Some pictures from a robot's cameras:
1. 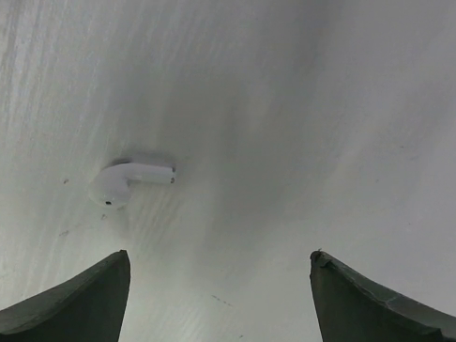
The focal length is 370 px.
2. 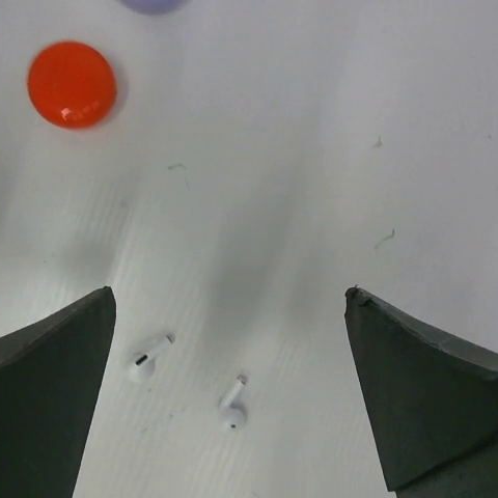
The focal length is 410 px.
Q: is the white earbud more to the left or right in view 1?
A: left
